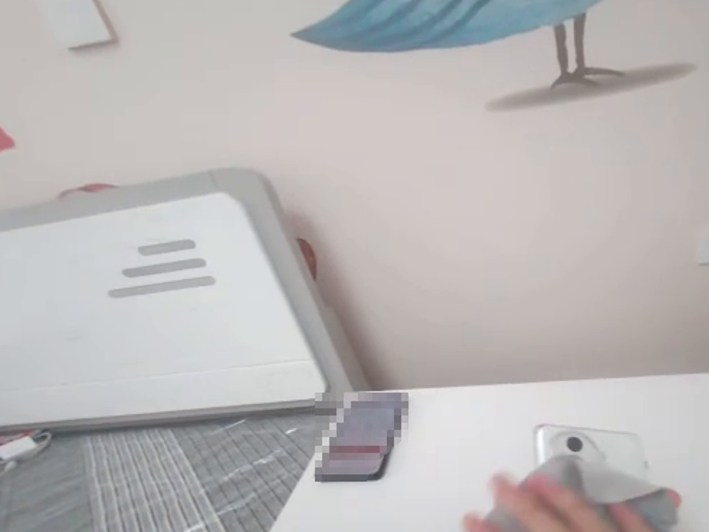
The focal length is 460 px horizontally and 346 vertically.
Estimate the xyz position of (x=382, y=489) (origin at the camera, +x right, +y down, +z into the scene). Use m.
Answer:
(0.027, 0.298, 0.421)

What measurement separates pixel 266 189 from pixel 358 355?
0.432 m

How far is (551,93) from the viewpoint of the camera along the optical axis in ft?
2.335

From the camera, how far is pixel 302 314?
0.802 m

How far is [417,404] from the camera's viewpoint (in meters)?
0.529

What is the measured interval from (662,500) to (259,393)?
758 mm

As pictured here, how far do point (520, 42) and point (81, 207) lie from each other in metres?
0.773

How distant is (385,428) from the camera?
50.6 centimetres

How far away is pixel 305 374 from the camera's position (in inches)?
32.98

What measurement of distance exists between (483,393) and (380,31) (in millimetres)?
693

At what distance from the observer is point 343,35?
74.5 centimetres

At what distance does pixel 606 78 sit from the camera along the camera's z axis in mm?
702

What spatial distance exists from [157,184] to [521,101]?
596 millimetres

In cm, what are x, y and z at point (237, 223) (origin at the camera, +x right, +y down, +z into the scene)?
(-17.7, -8.2, 78.3)

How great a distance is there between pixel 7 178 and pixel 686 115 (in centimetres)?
115.4

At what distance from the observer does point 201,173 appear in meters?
0.795

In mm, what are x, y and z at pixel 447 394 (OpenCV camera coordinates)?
(114, 211, 531)

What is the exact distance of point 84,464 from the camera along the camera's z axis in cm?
92.1
